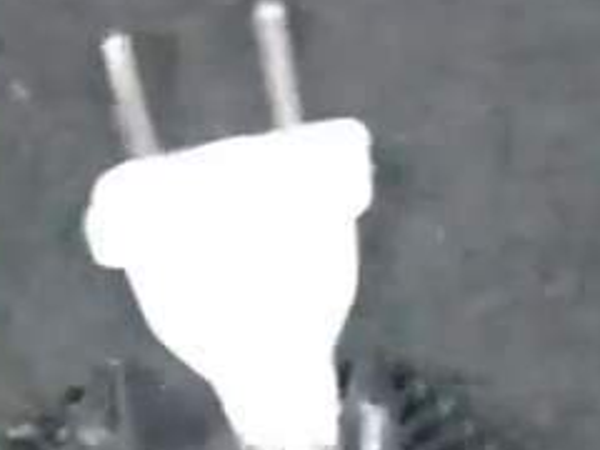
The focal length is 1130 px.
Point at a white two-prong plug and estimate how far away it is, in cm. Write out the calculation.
Location: (231, 233)
Endpoints: (87, 232), (355, 259)
Span in the image = sqrt((355 - 87)**2 + (259 - 232)**2) = 269 px
Physical span ~ 2.6 cm
Depth = focal length * physical span / span in the image = 1130 * 2.6 / 269 = 10.9 cm
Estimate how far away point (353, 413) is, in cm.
11.3
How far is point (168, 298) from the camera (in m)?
0.110
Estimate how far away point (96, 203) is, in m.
0.110
